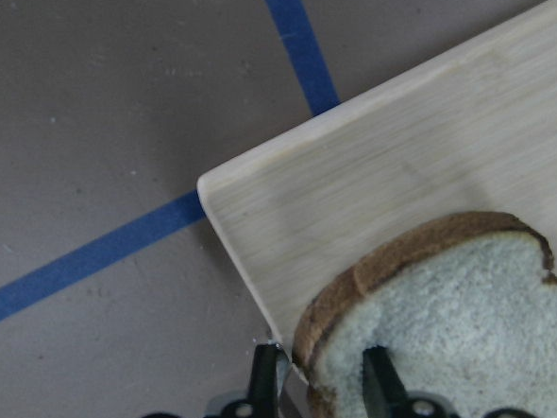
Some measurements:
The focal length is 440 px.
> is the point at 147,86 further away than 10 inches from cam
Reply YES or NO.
NO
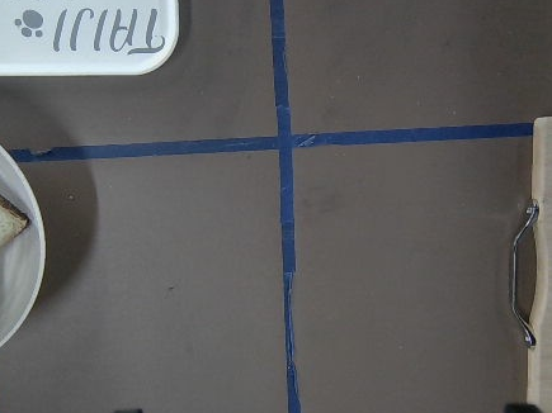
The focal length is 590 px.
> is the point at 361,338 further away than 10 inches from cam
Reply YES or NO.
YES
